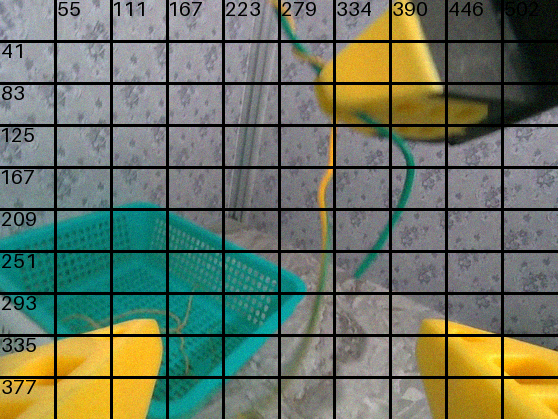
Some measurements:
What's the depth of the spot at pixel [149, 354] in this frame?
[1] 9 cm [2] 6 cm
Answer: [1] 9 cm
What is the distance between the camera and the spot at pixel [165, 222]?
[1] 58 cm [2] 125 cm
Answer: [1] 58 cm
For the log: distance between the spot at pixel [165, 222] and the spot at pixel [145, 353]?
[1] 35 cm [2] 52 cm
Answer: [2] 52 cm
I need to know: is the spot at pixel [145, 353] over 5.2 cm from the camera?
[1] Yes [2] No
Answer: [1] Yes
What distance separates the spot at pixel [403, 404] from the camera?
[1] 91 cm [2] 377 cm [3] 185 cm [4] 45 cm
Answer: [4] 45 cm
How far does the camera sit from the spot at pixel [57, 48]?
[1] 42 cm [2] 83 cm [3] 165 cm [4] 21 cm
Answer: [1] 42 cm
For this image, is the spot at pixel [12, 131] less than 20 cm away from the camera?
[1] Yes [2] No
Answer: [2] No
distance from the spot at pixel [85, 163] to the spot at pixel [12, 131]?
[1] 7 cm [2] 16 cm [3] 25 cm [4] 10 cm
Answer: [4] 10 cm
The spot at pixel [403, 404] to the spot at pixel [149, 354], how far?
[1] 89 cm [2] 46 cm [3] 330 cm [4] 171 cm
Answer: [2] 46 cm
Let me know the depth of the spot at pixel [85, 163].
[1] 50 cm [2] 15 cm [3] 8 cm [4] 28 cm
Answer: [1] 50 cm
